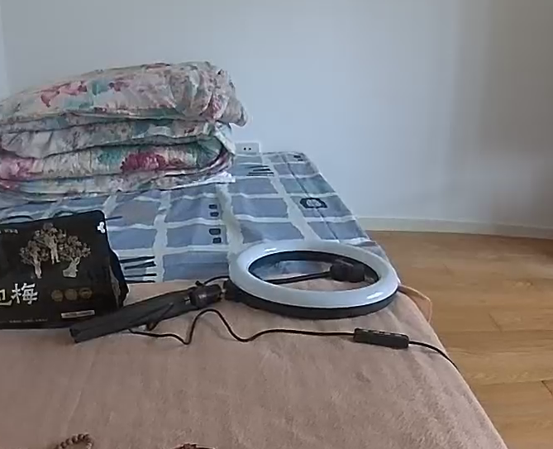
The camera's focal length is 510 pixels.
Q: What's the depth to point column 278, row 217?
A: 1126 millimetres
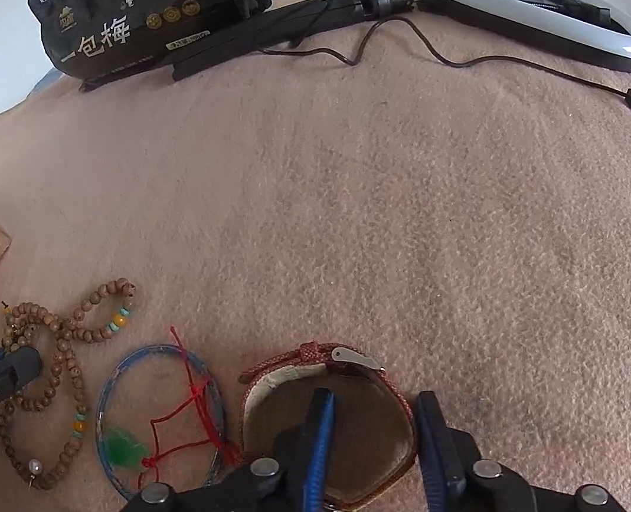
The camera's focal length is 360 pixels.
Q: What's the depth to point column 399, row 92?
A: 201 millimetres
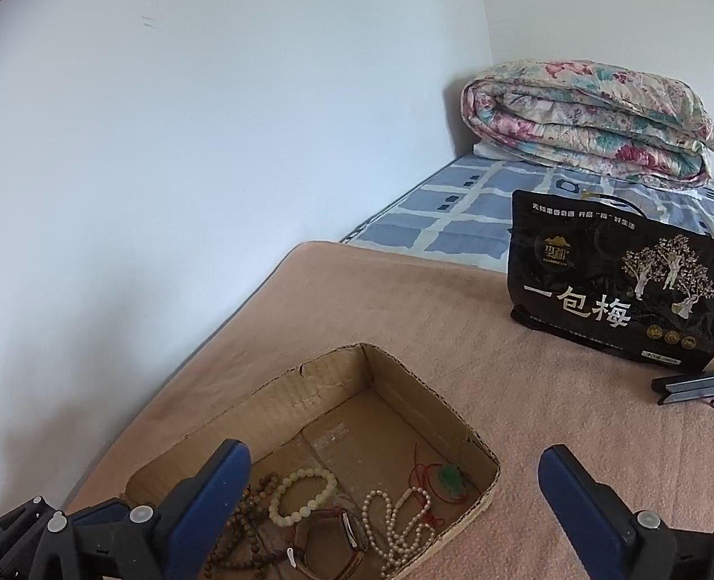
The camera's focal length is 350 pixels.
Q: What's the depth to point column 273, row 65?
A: 441 millimetres
